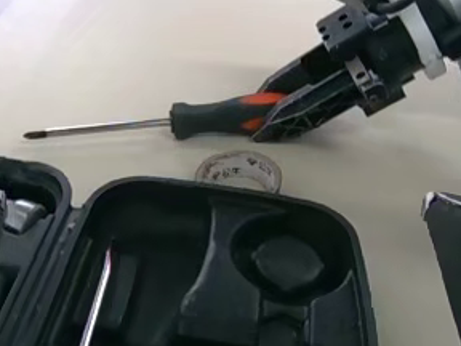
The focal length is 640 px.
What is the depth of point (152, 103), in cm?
45.5
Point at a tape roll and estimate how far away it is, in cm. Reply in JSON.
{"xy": [247, 170], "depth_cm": 38.0}
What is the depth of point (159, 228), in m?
0.337
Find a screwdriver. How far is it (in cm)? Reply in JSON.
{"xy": [232, 116], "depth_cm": 40.2}
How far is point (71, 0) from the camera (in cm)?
59.7
